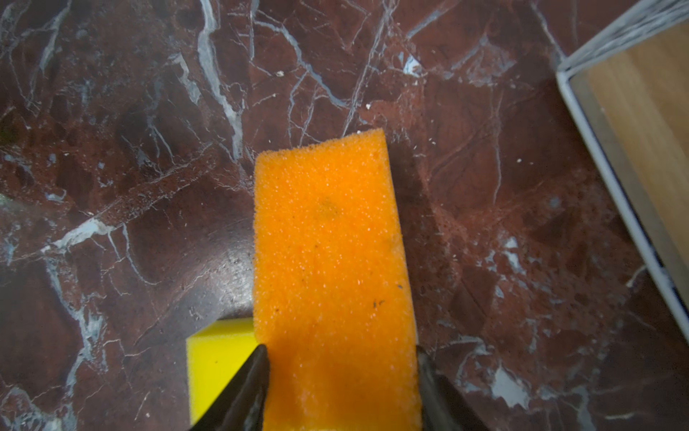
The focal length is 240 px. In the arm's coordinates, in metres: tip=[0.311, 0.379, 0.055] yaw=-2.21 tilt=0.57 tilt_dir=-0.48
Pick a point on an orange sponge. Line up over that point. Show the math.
Orange sponge: pixel (327, 242)
Going straight down, the gripper lands at: (332, 356)
Gap right in the image ~ -0.002 m
Gap up in the image ~ 0.041 m
Image right, in the arm's axes = (cos(yaw), sin(yaw)) = (cos(-2.21), sin(-2.21)) = (-0.597, -0.803)
Image up, in the arm's axes = (-sin(yaw), cos(yaw)) = (0.803, -0.597)
Move = gap right * image right + gap up * image up = -0.002 * (-0.597, -0.803) + 0.041 * (0.803, -0.597) = (0.034, -0.023) m
New position = tip + move = (0.311, 0.379) + (0.034, -0.023) = (0.345, 0.356) m
Length of the move = sqrt(0.034**2 + (-0.023)**2) = 0.041 m
Lined up to begin with (within 0.02 m)? 0.041 >= 0.02, so no
